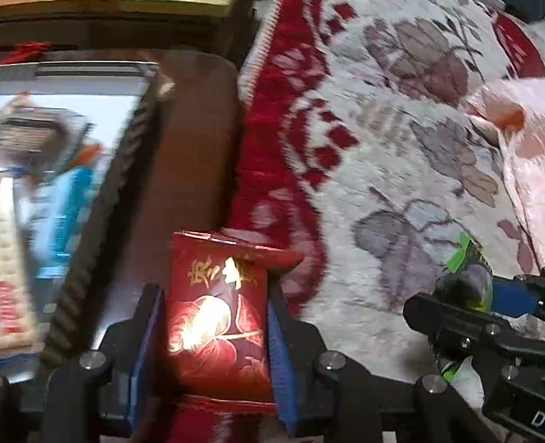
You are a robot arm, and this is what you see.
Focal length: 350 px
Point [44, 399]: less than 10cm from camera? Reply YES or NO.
YES
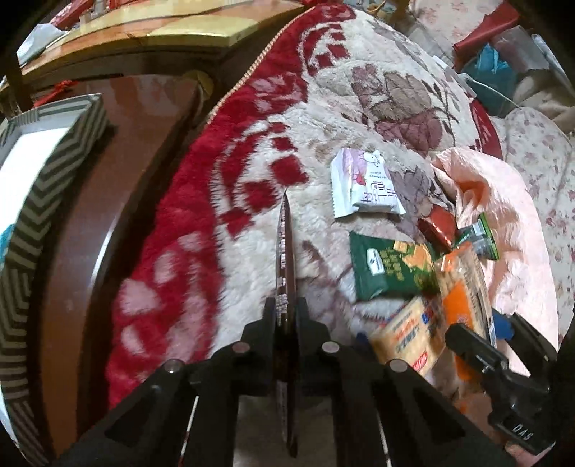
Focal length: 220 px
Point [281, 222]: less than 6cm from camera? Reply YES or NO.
NO
